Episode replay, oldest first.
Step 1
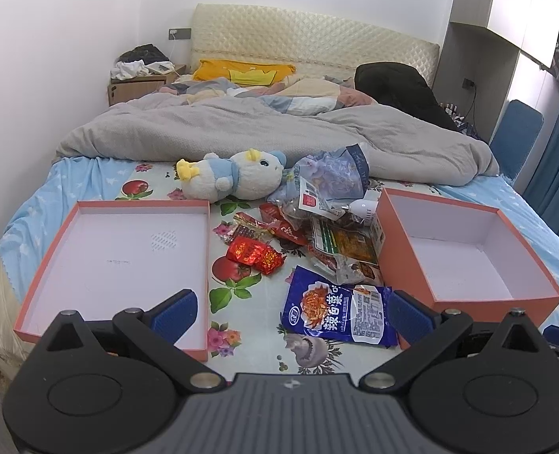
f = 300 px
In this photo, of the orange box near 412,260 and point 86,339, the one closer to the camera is point 86,339.
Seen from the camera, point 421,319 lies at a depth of 10.2 cm.
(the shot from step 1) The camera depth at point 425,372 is 5.8 cm.
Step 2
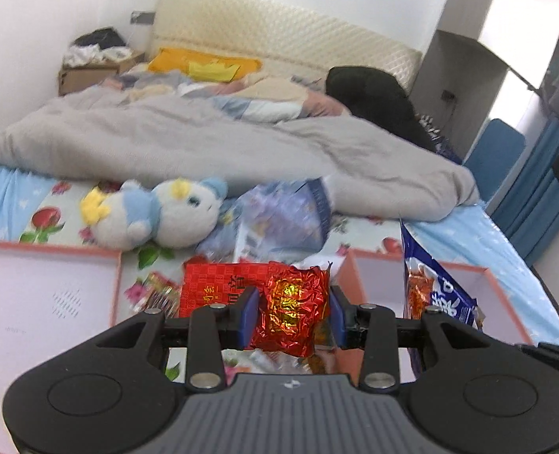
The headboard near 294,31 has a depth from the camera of 156.1 cm.
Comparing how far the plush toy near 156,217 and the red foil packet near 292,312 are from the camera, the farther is the plush toy.
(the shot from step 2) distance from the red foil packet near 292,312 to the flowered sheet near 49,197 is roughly 62.5 cm
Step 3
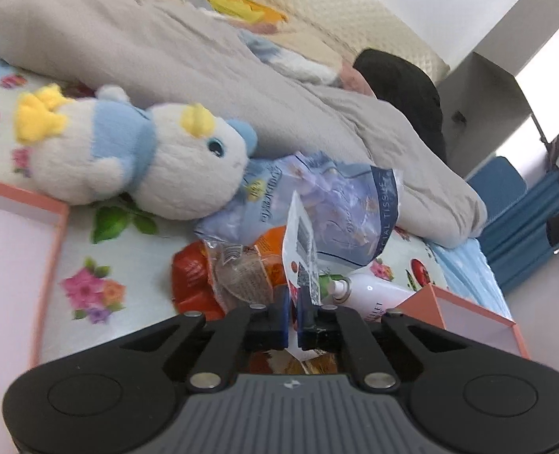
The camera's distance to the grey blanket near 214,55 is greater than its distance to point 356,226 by 11.7 cm.
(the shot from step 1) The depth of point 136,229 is 55.0 cm.
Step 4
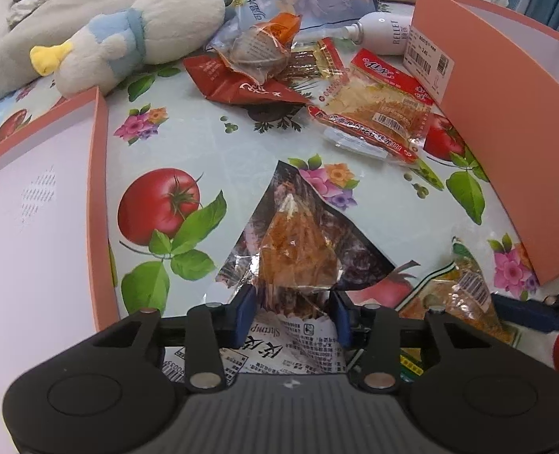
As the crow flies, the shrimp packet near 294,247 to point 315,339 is 4.6 cm.
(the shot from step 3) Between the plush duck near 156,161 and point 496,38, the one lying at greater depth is point 496,38.
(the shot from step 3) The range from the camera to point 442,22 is 136.1 cm.
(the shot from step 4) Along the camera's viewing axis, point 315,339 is 13.3 cm out.
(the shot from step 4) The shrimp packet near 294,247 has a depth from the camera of 14.5 cm.
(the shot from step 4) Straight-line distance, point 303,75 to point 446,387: 30.4 cm.
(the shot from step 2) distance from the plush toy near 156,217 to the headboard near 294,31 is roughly 166.6 cm
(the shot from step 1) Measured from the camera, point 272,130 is 86.2 cm away.
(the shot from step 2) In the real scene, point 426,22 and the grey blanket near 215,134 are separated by 189.6 cm, point to point.
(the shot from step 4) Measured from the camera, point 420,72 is 27.5 cm away.
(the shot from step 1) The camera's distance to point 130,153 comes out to 74.9 cm.
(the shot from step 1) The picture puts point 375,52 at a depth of 176.5 cm.
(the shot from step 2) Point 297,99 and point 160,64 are 85.9 cm apart.
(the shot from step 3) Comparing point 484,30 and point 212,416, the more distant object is point 484,30.
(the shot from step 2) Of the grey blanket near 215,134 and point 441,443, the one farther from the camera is the grey blanket near 215,134.
